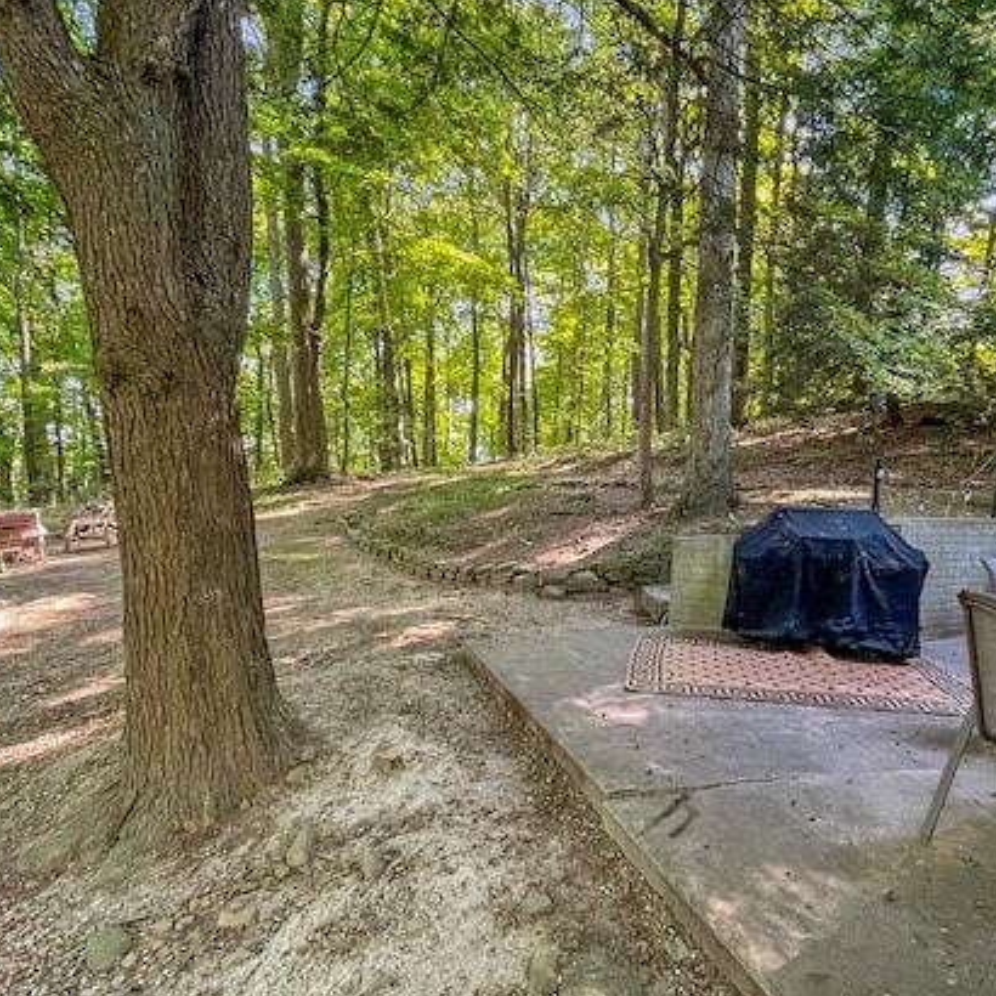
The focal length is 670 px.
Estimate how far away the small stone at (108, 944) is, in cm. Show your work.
Opposite edges: (84, 947), (132, 947)
Actual size ≈ 15.6 cm
Apparent size = 132 − 84 = 48 px
Depth = focal length × actual size / apparent size = 670 × 15.6 / 48 = 217.8 cm
